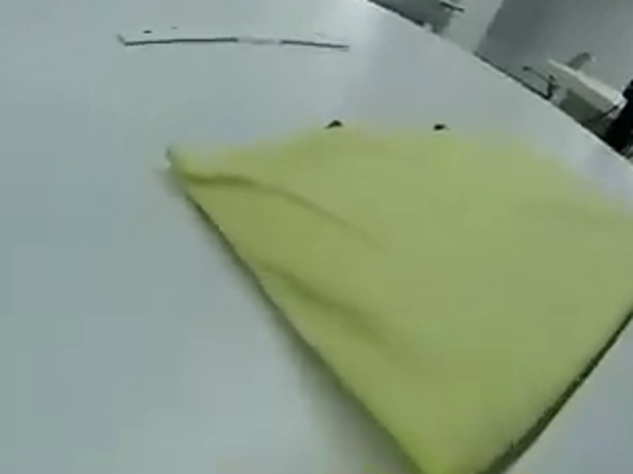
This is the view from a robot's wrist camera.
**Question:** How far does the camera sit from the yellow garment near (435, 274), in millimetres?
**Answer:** 201 mm

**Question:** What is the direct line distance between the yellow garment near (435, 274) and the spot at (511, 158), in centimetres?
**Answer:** 23.3 cm

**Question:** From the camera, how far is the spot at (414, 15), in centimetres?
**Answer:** 257.4 cm

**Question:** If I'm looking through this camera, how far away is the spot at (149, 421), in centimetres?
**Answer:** 12.2 cm

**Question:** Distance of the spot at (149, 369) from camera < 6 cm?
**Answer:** No

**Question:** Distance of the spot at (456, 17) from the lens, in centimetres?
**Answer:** 375.0 cm

